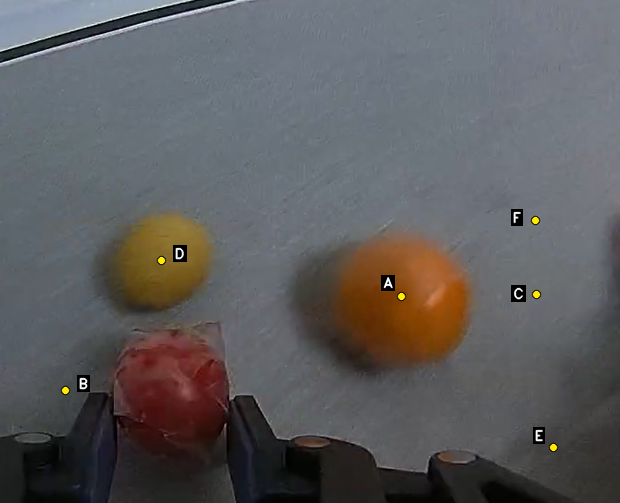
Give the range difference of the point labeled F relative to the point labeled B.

62 mm

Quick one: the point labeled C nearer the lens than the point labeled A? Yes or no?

no

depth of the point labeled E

189 mm

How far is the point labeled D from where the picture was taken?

176 mm

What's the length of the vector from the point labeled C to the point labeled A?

66 mm

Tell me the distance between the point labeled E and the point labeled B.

144 mm

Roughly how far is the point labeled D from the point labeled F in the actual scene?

133 mm

